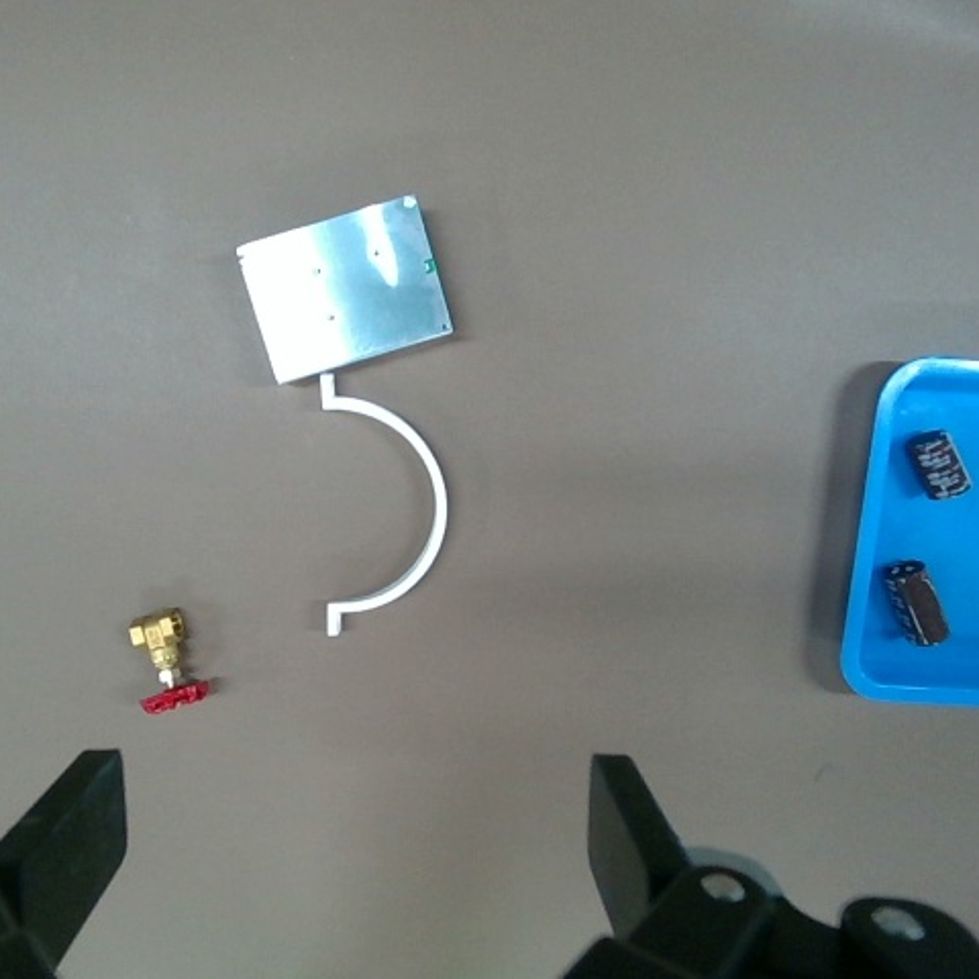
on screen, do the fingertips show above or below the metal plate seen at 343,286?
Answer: In the picture, the fingertips are below the metal plate seen at 343,286.
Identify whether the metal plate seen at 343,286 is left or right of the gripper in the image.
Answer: The answer is left.
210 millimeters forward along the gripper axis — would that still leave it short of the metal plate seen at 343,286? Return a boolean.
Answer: True
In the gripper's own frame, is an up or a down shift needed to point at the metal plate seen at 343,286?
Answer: It's up.
